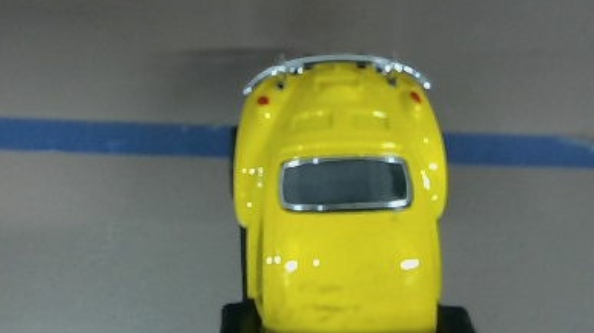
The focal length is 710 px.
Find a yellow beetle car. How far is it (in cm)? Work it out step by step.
Pixel: (338, 180)
Edge pixels: (246, 257), (439, 257)
Span in the image = 439 - 246 = 193 px
Physical span ≈ 4.0 cm
Distance = focal length * physical span / span in the image = 710 * 4.0 / 193 = 14.7 cm
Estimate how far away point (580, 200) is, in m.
0.203
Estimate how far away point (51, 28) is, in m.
0.186
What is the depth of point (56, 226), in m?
0.208
